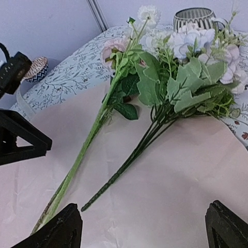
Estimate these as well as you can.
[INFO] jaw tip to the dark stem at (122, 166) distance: 13 cm.
